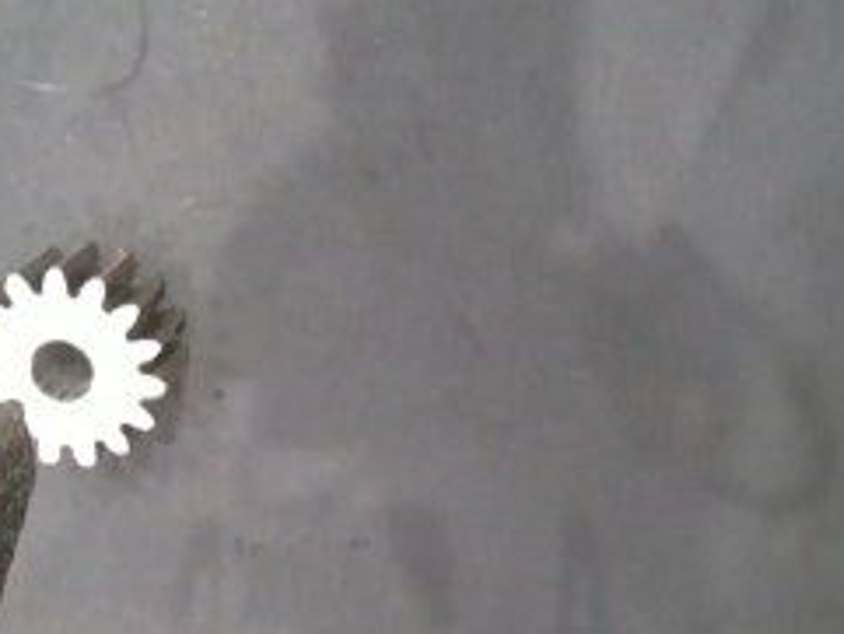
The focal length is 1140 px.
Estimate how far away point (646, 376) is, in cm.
30.1
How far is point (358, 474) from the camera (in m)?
0.32
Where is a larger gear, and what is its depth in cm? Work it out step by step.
Location: (71, 341)
Edges: (5, 284), (149, 427)
Apparent size = √((149 - 5)² + (427 - 284)²) = 203 px
True size ≈ 4.8 cm
Distance = focal length · true size / apparent size = 1140 · 4.8 / 203 = 27.0 cm
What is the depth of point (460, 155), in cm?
28.1
